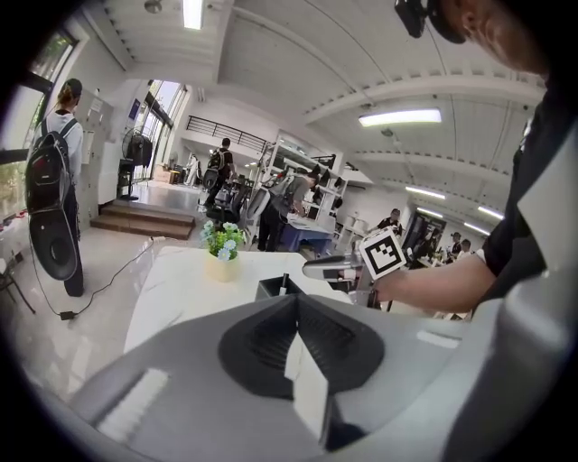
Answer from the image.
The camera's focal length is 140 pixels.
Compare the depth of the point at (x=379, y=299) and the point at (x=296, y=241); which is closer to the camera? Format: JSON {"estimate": "point at (x=379, y=299)"}
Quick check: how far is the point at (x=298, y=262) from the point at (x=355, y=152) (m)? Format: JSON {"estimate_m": 4.18}
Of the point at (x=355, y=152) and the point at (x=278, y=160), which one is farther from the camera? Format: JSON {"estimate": "point at (x=355, y=152)"}
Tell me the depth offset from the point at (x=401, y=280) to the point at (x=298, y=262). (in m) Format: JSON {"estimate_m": 0.53}
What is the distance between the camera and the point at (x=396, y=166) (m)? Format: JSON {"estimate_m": 3.12}
